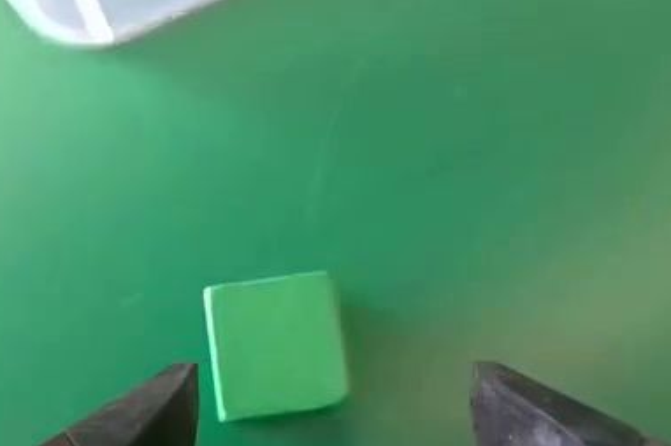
Which way must you shift to be aligned with the green block at 278,366: left or right?
=> Left.
Give me the range from the camera to the green block at 278,366.
=> 12.2 cm.
